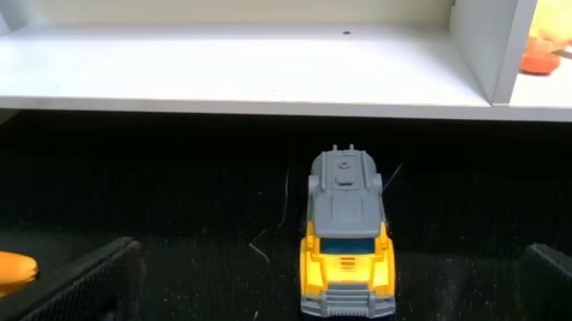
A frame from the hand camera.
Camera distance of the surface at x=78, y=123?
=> 49.3 centimetres
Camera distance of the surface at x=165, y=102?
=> 31.5 centimetres
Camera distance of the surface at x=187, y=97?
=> 31.3 centimetres
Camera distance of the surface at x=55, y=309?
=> 7.4 centimetres
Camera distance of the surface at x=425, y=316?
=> 25.0 centimetres
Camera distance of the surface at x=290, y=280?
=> 28.1 centimetres
